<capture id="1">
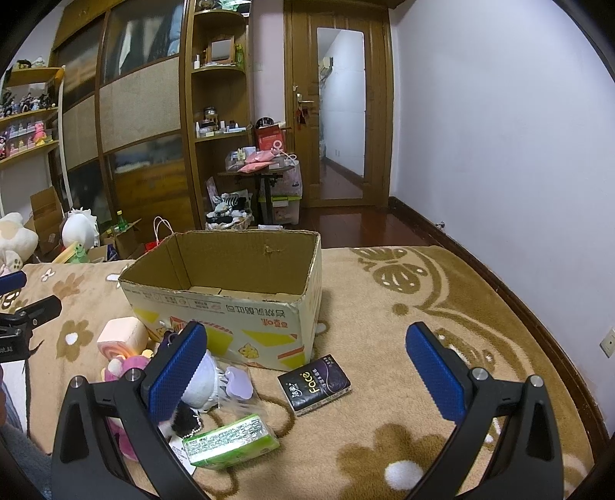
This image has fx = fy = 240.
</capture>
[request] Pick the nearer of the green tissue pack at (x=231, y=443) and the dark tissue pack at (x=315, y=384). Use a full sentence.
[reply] Comparing the green tissue pack at (x=231, y=443) and the dark tissue pack at (x=315, y=384), the smaller distance from the camera belongs to the green tissue pack.
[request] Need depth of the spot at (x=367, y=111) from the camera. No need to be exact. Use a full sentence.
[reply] The spot at (x=367, y=111) appears at a camera distance of 67 inches.
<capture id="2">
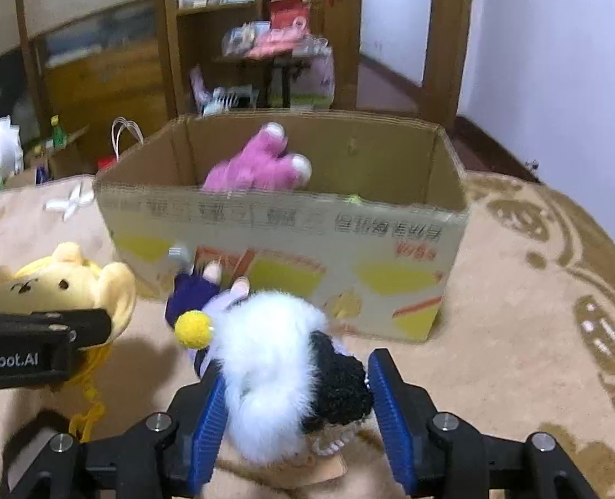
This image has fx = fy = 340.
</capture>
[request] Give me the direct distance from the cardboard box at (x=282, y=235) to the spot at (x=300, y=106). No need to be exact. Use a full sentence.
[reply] distance from the cardboard box at (x=282, y=235) to the spot at (x=300, y=106) is roughly 56 inches
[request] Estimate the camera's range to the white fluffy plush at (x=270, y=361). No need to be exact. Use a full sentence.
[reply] From the viewpoint of this photo, the white fluffy plush at (x=270, y=361) is 4 inches away.
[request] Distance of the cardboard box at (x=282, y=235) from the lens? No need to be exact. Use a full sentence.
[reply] The cardboard box at (x=282, y=235) lies at roughly 8 inches from the camera.
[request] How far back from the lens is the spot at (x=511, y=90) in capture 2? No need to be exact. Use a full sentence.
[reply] From where the picture was taken, the spot at (x=511, y=90) in capture 2 is about 55 inches away.
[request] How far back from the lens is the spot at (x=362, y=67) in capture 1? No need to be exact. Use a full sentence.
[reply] The depth of the spot at (x=362, y=67) in capture 1 is 59 inches.
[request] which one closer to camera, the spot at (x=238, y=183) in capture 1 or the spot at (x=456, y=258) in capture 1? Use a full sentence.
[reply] Between the spot at (x=238, y=183) in capture 1 and the spot at (x=456, y=258) in capture 1, the one closer to the camera is the spot at (x=456, y=258) in capture 1.
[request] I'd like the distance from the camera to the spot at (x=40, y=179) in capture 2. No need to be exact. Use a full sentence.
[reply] From where the picture was taken, the spot at (x=40, y=179) in capture 2 is about 33 inches away.
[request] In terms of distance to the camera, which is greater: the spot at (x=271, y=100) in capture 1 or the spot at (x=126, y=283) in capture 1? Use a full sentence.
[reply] Comparing the spot at (x=126, y=283) in capture 1 and the spot at (x=271, y=100) in capture 1, the more distant object is the spot at (x=271, y=100) in capture 1.
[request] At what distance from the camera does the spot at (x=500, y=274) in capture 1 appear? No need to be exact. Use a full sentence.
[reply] Along the camera's viewing axis, the spot at (x=500, y=274) in capture 1 is 36 inches out.
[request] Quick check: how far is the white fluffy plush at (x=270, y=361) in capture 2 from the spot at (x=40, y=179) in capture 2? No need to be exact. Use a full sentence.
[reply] A string stretched from the white fluffy plush at (x=270, y=361) in capture 2 to the spot at (x=40, y=179) in capture 2 would measure 46 inches.
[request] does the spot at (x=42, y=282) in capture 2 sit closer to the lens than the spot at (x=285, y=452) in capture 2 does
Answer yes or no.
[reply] no
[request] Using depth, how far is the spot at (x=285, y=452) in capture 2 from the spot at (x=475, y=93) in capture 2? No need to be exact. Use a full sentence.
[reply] The estimated distance from the spot at (x=475, y=93) in capture 2 to the spot at (x=285, y=452) in capture 2 is 86 inches.
